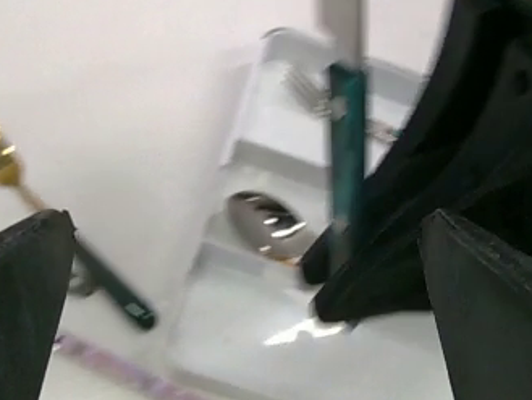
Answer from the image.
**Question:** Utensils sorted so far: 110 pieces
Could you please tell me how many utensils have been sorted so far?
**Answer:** So far, 110 pieces have been sorted.

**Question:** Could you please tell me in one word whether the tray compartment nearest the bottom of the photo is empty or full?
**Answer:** Empty

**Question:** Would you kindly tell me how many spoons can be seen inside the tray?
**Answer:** There is one spoon inside the tray.

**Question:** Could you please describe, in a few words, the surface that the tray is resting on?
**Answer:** A plain white surface

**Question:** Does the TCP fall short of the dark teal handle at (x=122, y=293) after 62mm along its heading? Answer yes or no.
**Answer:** yes

